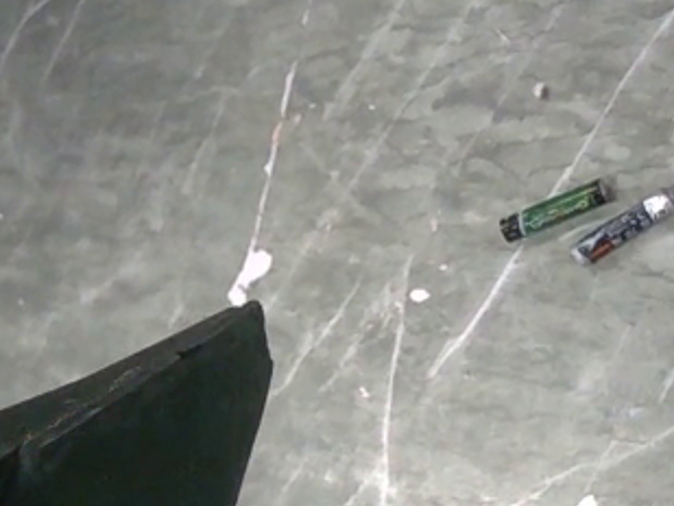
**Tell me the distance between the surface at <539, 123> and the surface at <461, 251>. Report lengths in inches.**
2.4

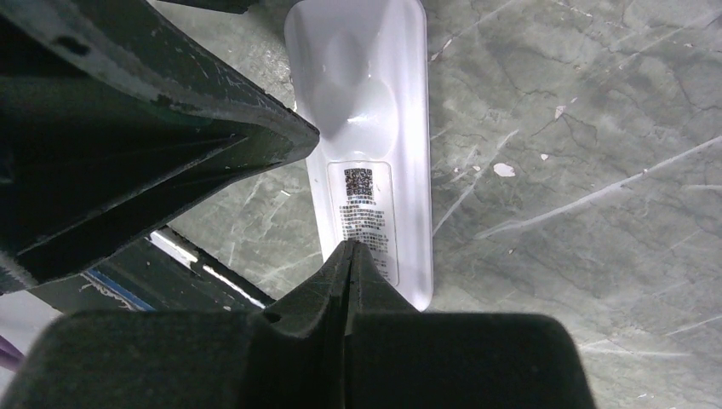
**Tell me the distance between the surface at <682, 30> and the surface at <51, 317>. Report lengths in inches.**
15.1

